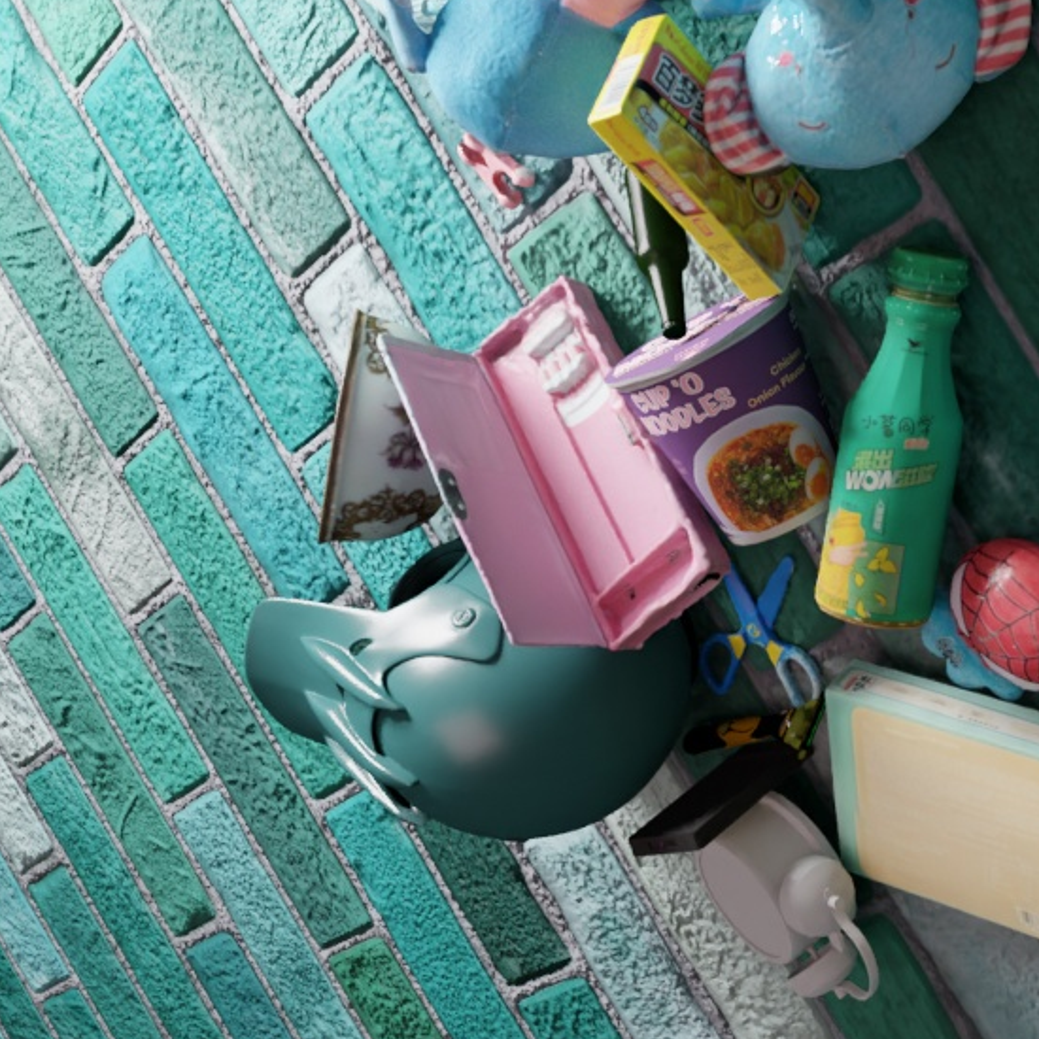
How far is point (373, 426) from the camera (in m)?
1.123
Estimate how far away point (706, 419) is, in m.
0.948
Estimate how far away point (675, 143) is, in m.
0.934
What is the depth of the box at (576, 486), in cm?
104.1
